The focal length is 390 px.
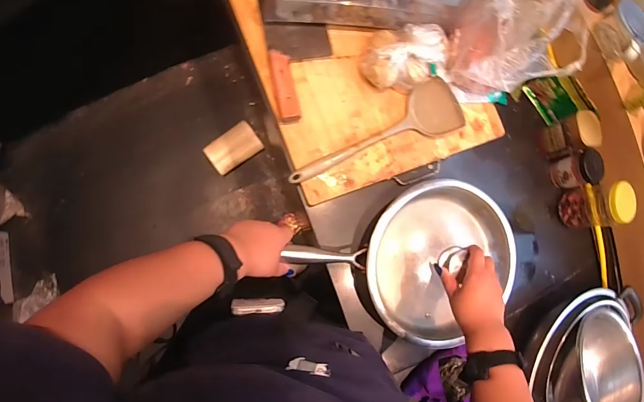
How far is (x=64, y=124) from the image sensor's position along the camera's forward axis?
1257mm

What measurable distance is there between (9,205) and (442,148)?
1.488 meters

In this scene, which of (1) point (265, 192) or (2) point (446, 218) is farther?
(1) point (265, 192)

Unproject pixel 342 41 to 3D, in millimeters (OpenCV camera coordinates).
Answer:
(41, -277, 646)

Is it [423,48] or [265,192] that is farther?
[265,192]

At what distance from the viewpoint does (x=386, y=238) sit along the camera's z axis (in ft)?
2.232

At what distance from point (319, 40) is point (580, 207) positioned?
58.1 centimetres

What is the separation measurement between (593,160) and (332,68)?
20.17 inches

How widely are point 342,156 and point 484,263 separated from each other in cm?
27.7

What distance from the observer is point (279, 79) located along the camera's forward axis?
60.1cm

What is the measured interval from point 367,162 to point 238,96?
0.860m

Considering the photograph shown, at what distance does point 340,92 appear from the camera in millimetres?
642

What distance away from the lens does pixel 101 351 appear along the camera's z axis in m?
0.222

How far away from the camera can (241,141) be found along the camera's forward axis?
1.305 metres

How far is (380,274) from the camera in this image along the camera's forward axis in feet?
2.231

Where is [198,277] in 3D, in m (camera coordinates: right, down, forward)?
(-0.115, 0.072, 0.351)

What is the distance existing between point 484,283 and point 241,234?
325 millimetres

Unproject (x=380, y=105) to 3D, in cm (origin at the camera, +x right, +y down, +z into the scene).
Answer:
(10.2, -16.2, 64.8)

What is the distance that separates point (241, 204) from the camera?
1318 millimetres

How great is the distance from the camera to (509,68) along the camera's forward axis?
0.587m

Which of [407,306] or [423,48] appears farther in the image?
[407,306]
